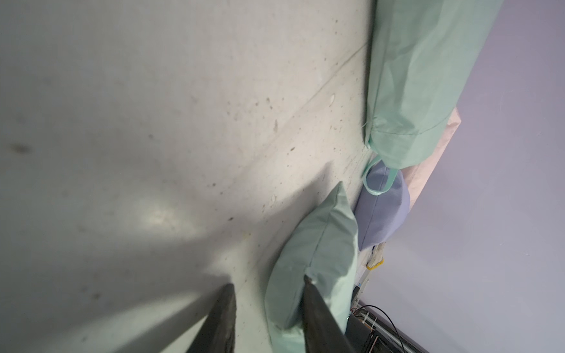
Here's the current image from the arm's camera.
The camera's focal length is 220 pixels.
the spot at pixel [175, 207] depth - 2.3in
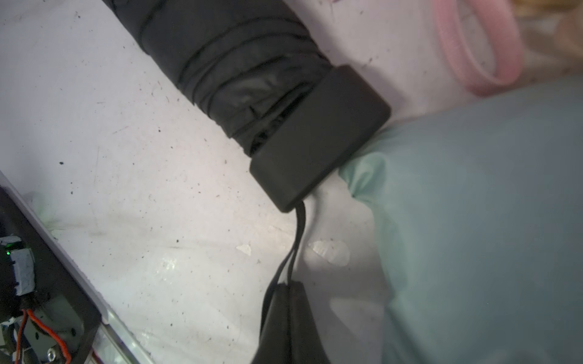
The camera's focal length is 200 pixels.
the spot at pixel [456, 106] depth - 3.0in
